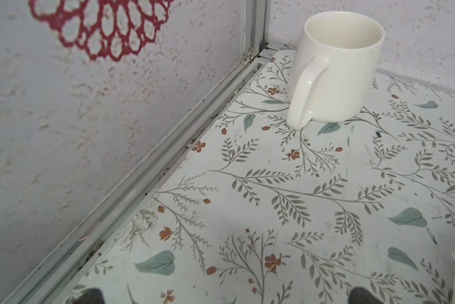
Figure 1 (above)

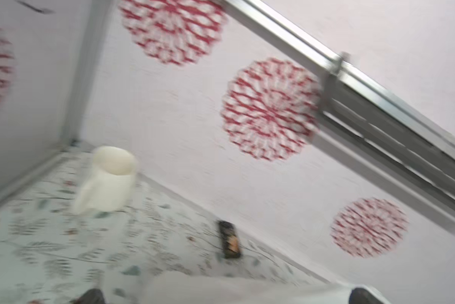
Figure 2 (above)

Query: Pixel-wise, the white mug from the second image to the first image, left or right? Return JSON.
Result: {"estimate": "right"}
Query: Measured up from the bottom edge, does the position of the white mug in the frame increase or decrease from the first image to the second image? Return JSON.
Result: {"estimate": "decrease"}
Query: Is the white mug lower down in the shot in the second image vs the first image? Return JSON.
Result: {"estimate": "yes"}
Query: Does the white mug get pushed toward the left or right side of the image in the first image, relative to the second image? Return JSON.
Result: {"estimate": "right"}
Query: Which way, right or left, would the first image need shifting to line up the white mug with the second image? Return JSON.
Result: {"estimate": "left"}
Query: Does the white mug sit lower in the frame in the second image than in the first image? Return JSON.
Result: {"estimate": "yes"}
